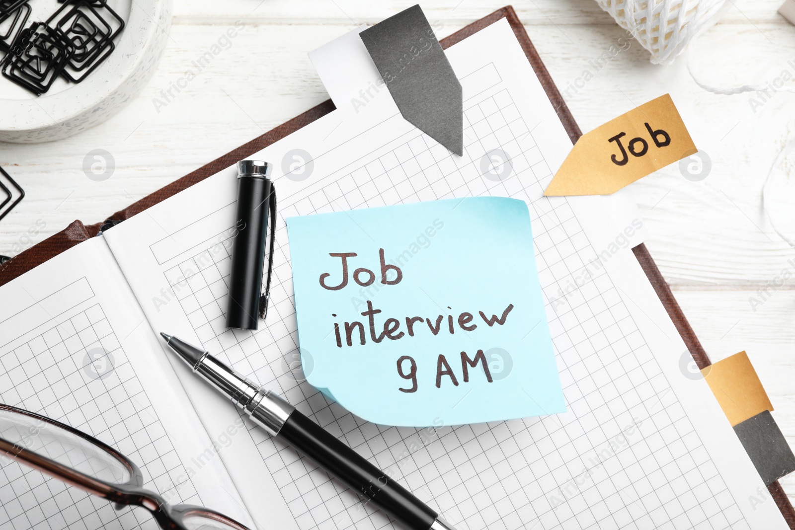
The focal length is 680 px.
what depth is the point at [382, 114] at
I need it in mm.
218 millimetres
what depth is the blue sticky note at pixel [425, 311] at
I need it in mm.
210 millimetres
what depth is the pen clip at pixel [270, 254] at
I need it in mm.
212 millimetres
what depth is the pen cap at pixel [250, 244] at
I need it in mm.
207 millimetres
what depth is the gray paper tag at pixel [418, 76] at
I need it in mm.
219 millimetres
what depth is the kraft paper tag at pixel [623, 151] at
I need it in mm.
219 millimetres
